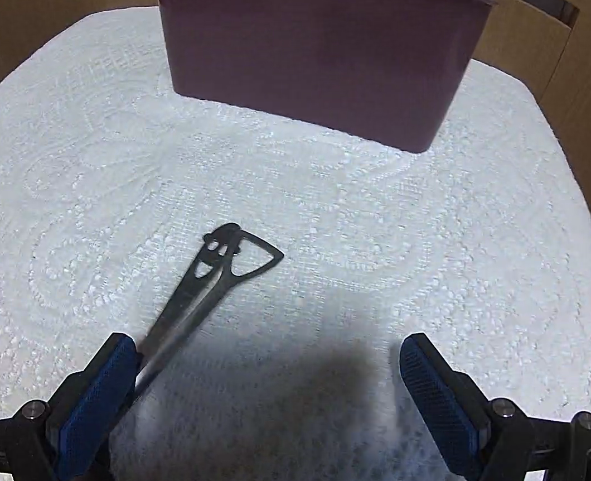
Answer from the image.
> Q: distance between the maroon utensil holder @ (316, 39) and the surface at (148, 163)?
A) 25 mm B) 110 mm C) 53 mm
B
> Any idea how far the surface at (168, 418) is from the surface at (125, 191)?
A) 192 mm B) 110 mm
B
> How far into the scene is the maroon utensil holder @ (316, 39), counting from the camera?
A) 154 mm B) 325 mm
A
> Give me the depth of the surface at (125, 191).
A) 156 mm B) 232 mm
A
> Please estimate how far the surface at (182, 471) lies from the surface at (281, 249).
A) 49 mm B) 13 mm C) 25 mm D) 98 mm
D
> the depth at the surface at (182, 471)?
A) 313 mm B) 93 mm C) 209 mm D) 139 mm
B
